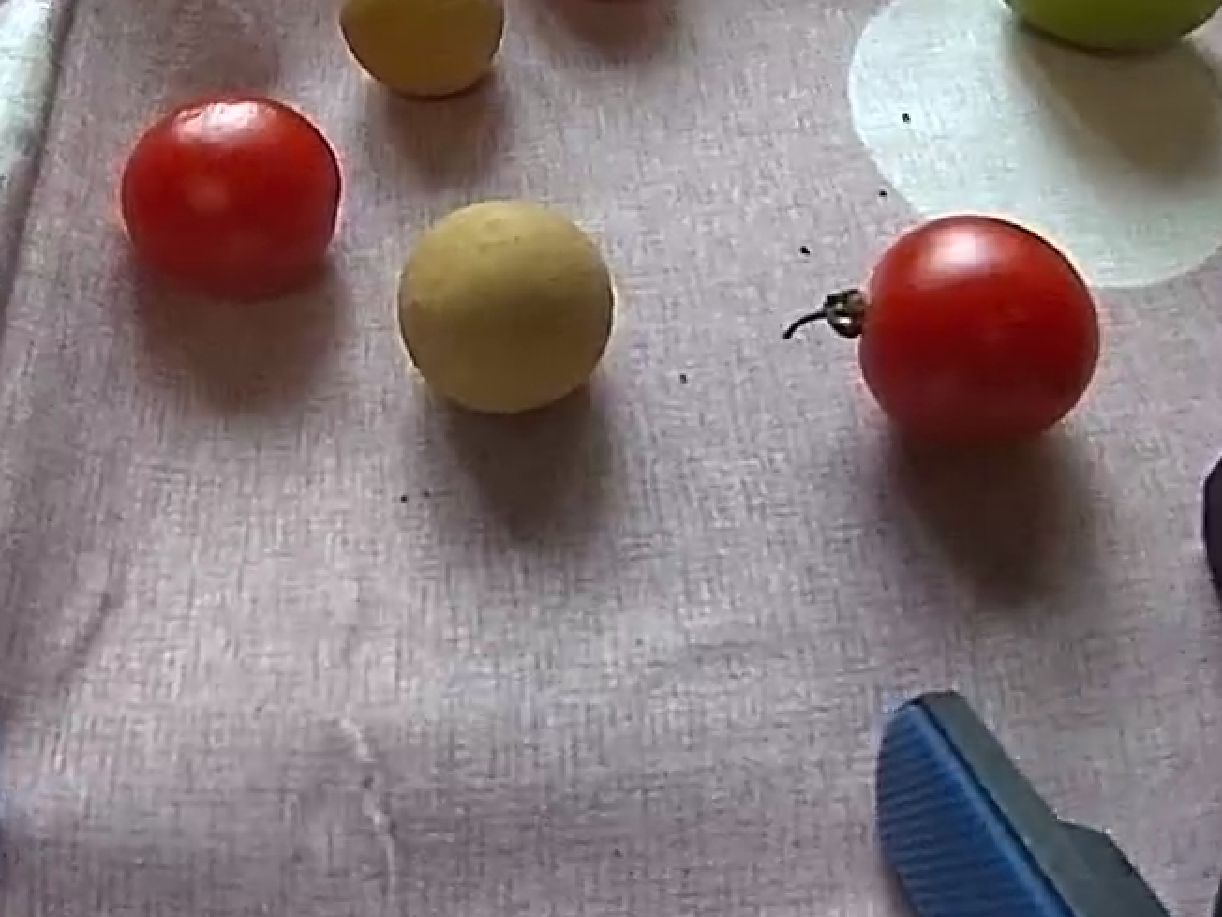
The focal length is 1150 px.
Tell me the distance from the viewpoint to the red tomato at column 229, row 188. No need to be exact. 15cm
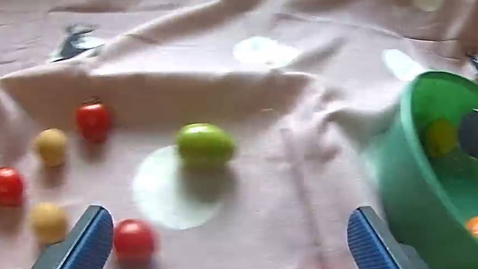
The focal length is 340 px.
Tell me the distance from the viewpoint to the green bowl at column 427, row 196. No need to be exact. 19cm
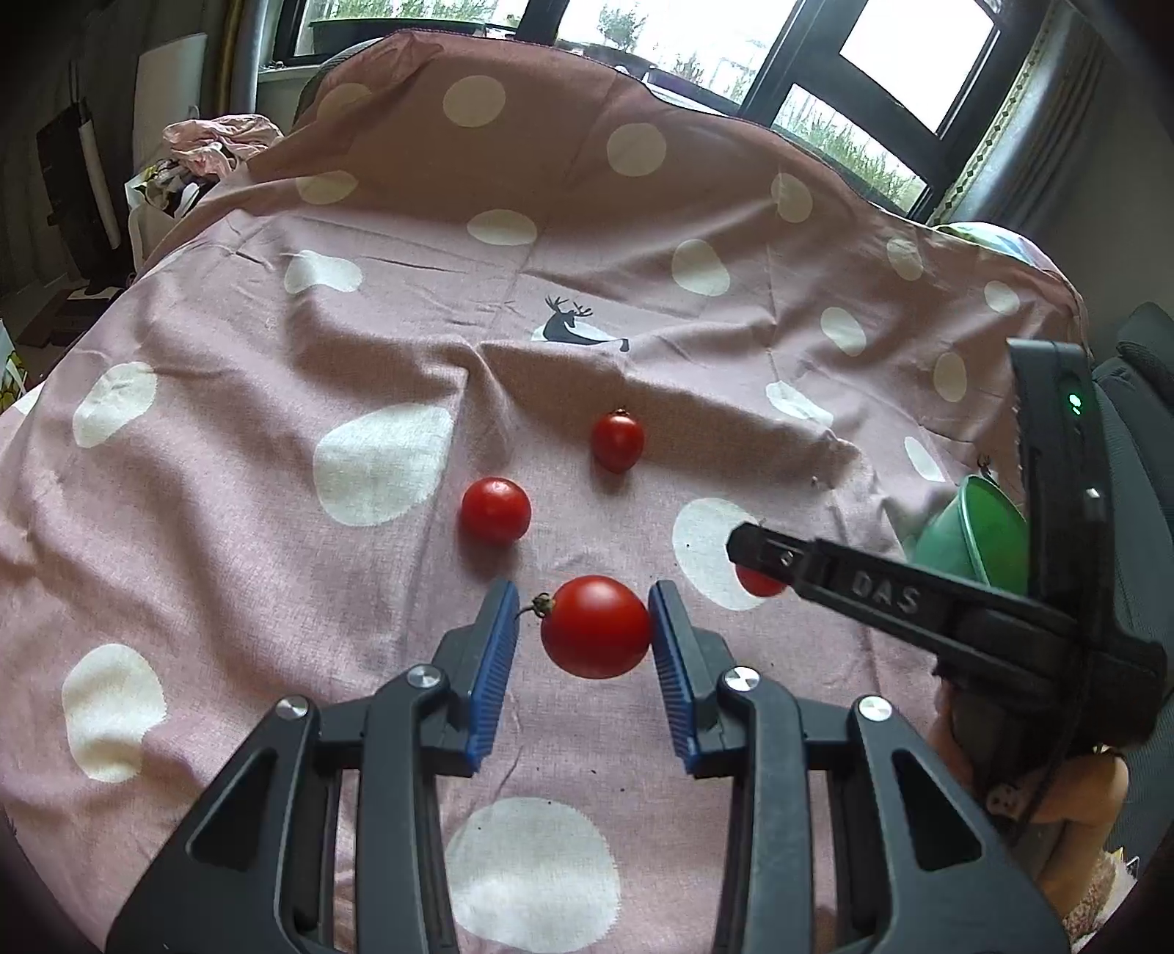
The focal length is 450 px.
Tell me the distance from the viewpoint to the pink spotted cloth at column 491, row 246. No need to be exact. 35cm
